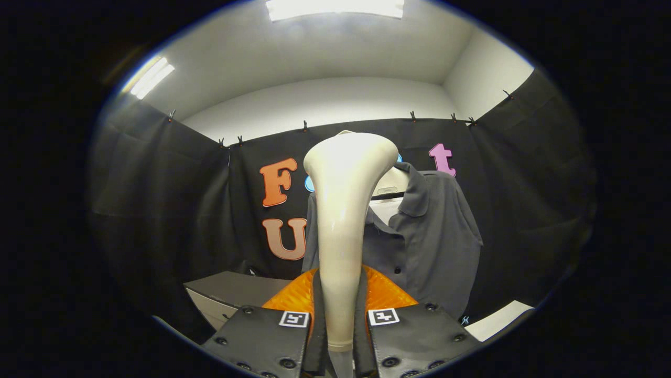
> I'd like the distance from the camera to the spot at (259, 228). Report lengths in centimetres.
100.9 centimetres
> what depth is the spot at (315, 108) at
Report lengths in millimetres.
1648 millimetres
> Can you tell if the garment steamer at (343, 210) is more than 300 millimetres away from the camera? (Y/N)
N
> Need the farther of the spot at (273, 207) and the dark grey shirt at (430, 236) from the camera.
the spot at (273, 207)
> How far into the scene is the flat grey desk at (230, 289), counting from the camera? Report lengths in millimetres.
436 millimetres
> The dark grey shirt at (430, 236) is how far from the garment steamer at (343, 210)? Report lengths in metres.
0.318 metres
